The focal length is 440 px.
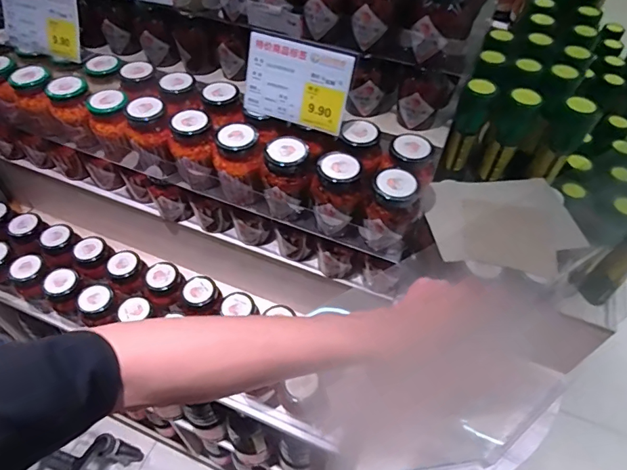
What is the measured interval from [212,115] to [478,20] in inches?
25.81

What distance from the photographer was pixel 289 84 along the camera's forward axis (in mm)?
589

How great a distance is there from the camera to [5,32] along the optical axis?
0.762 meters

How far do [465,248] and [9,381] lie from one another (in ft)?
1.757

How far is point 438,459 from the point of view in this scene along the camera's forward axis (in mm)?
878

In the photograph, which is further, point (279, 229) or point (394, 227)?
point (279, 229)

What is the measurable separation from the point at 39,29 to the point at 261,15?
38.0 cm

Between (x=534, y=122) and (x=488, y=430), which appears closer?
(x=534, y=122)

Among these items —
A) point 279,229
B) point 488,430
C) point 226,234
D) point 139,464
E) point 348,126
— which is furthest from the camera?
point 139,464

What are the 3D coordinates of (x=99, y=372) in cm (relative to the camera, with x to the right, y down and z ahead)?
(-14.9, 9.6, 30.6)

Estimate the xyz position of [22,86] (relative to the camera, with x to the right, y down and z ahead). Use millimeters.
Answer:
(-459, -234, 693)

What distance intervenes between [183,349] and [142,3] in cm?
66.9

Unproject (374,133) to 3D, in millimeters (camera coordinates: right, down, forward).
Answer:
(84, -140, 603)

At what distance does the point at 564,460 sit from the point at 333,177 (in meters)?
1.564

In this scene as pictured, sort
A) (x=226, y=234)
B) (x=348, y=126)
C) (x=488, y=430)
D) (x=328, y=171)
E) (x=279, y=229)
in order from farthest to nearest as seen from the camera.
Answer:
(x=488, y=430) > (x=226, y=234) > (x=279, y=229) > (x=348, y=126) > (x=328, y=171)

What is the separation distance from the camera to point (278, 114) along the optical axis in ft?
2.008

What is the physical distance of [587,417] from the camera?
1.595 metres

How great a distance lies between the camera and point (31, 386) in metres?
0.272

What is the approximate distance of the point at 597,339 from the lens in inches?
34.21

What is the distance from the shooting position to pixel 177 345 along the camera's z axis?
13.10 inches

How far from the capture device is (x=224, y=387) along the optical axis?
13.72 inches

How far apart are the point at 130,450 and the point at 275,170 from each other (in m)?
1.256
